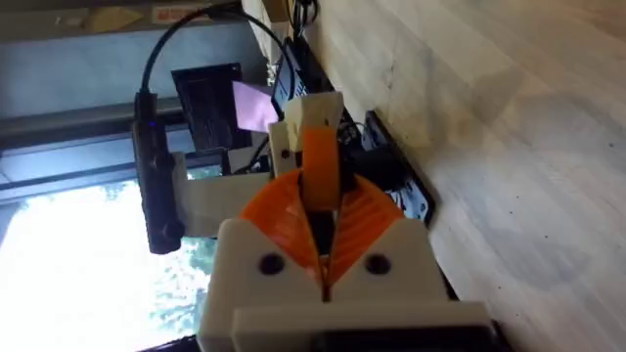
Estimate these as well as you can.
Say the depth of point column 419, row 101.

0.44 m

Depth order question: does point column 589, row 253 come after point column 148, row 289 going away from the camera?

no

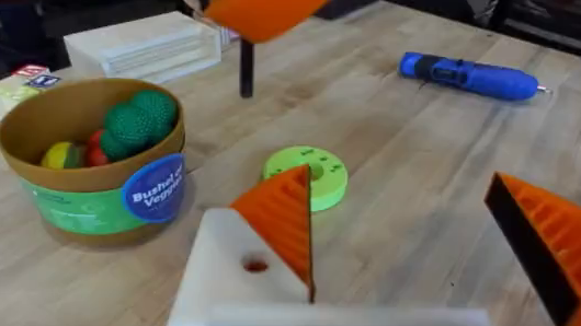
Say the depth of point column 150, row 45.

0.59 m

Depth order question: does point column 90, row 181 come after point column 9, row 2 going away from the camera?

no

